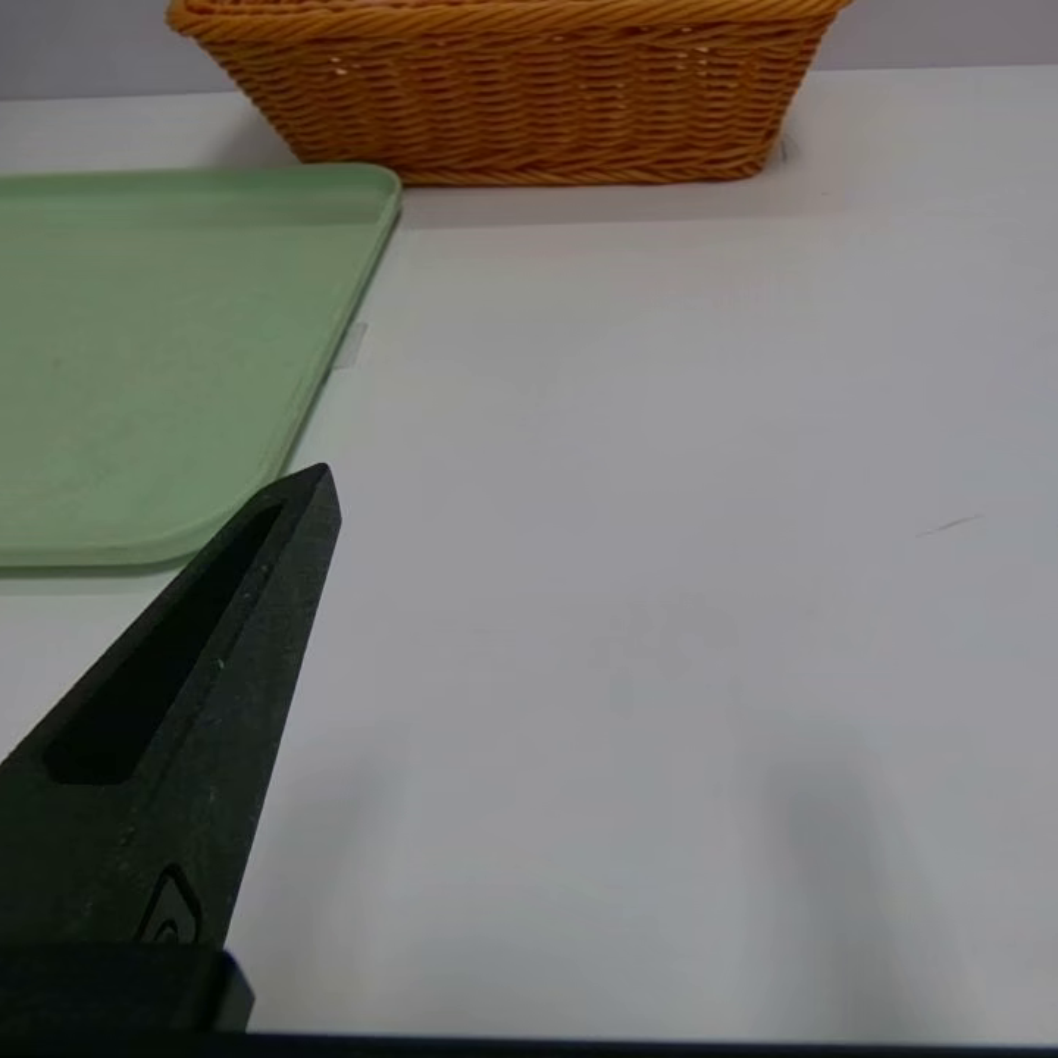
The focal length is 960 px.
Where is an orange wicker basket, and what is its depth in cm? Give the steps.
Pixel: (456, 90)
Opposite edges: (244, 92), (794, 92)
Size in pixels = 794 - 244 = 550 px
Actual size ~ 24.4 cm
Distance = focal length * actual size / size in pixels = 960 * 24.4 / 550 = 42.6 cm
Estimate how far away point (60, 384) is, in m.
0.338
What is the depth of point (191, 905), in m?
0.075
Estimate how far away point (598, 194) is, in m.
0.448
